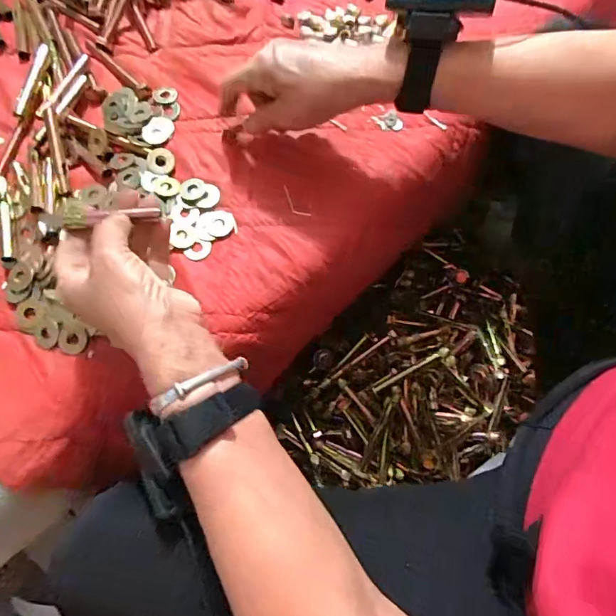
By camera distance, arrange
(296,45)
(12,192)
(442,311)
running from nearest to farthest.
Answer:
1. (296,45)
2. (12,192)
3. (442,311)

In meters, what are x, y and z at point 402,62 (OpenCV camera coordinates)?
(0.066, -0.172, 0.317)

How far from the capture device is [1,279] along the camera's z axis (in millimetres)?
406

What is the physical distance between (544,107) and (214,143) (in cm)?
28.2

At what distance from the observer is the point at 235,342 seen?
1.260 ft

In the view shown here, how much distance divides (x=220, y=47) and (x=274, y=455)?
1.396 feet

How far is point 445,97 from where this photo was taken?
330 millimetres

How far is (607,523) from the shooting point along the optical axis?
8.90 inches

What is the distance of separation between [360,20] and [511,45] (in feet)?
0.712

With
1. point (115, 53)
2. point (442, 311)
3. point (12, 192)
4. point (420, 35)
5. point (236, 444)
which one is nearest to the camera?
point (236, 444)

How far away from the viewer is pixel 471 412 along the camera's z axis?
563 millimetres

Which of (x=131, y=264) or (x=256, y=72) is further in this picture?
(x=256, y=72)

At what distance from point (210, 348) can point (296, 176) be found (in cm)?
20.3

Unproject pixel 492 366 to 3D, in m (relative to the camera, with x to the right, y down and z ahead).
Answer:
(0.237, 0.075, 0.580)

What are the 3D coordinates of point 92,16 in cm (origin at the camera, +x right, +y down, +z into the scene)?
(-23.4, -31.5, 48.9)

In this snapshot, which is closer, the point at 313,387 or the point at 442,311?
the point at 313,387

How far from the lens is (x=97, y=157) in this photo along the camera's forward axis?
0.429 metres

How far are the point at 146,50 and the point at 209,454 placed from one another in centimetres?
44.7

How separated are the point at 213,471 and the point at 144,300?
11.0cm

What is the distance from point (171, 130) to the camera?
0.441m

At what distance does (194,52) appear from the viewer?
0.481m

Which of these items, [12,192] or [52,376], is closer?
[52,376]

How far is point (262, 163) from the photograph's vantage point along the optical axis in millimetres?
426
